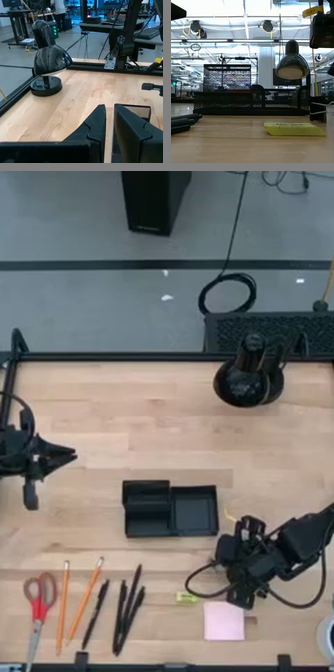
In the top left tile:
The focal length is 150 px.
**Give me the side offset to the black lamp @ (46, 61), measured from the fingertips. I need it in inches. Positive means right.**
-6.2

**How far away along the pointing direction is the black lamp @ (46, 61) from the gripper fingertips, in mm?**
346

